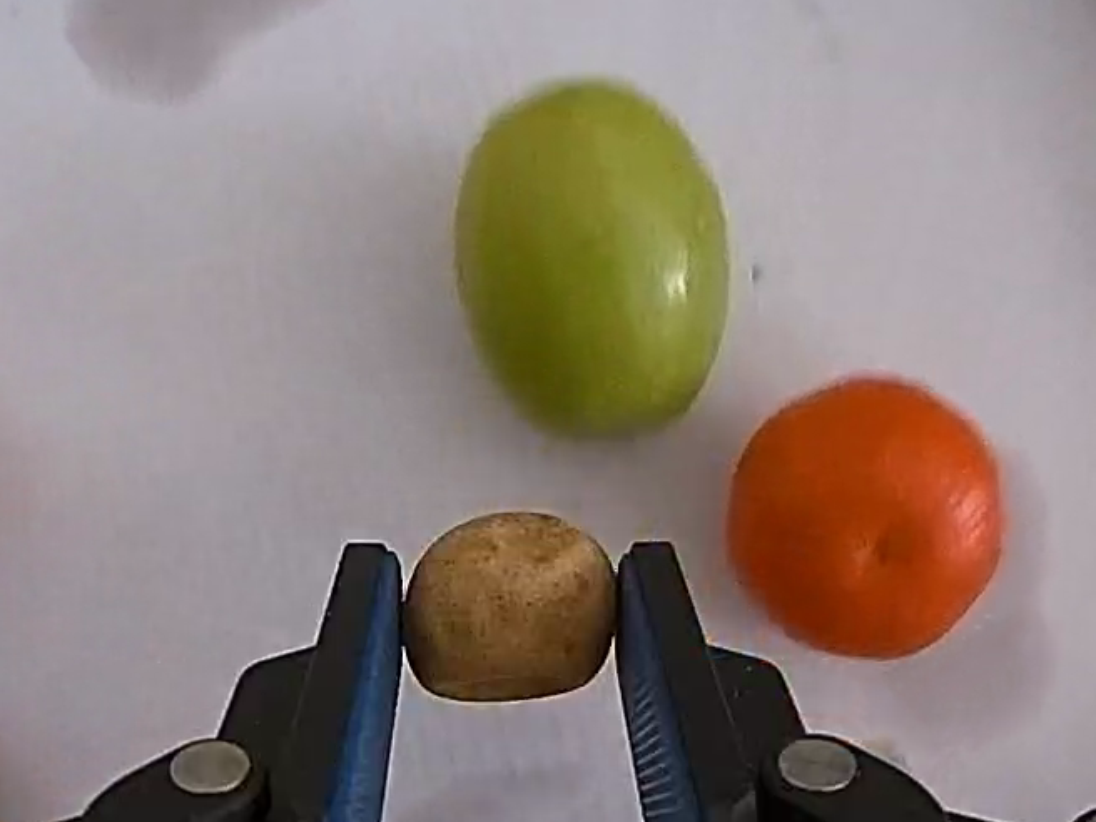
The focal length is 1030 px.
If you widened the canvas to add room next to the green fruit near <588, 214> on the side away from the orange near <867, 493>, which edge would you extend, left or right? -> Left.
If the arm must approach the green fruit near <588, 214> from the side without crossing over the orange near <867, 493> in the image, should it come from the right or left? -> Left.
With y growing downward, would a filter keeping objects whose y is smaller than the y of the green fruit near <588, 214> keep the orange near <867, 493>? -> No.
In pixel coordinates where y counts downward from the top row, which of the green fruit near <588, 214> or the orange near <867, 493> has the larger y value? -> The orange.
